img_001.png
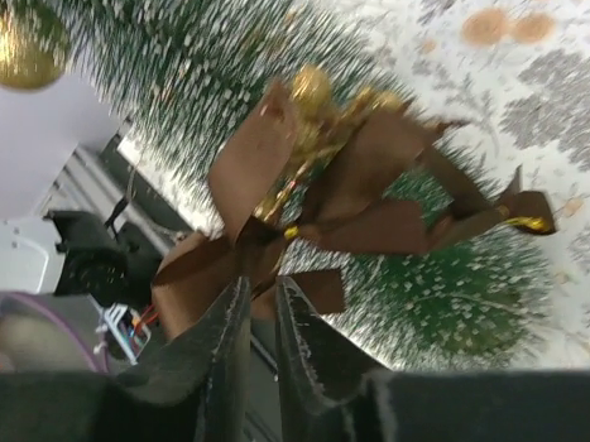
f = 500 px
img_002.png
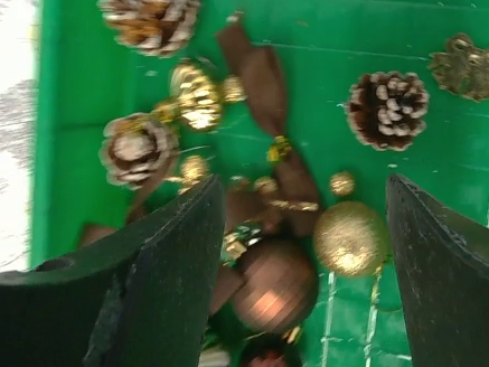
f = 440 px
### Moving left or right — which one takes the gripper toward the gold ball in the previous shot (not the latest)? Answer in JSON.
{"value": "left"}

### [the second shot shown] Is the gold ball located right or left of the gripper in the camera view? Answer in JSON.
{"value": "right"}

